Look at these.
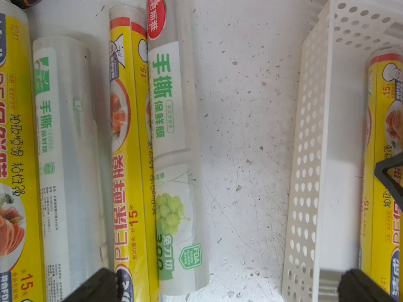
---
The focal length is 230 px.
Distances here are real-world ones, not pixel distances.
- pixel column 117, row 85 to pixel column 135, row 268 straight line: 163 mm
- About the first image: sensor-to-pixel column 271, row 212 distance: 274 mm
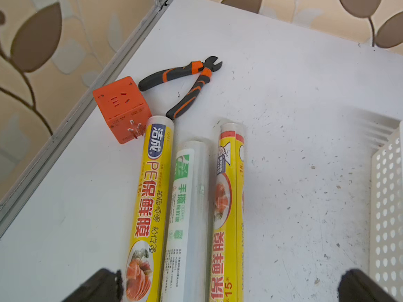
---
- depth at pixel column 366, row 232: 303 mm
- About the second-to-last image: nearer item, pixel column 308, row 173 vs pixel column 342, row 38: pixel column 308, row 173
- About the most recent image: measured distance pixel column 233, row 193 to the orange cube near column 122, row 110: 186 mm
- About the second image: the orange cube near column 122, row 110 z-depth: 338 mm
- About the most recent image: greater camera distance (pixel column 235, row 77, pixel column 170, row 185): pixel column 235, row 77
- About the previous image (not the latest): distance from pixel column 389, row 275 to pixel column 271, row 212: 146 mm
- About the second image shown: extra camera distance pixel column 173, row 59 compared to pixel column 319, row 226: 153 mm
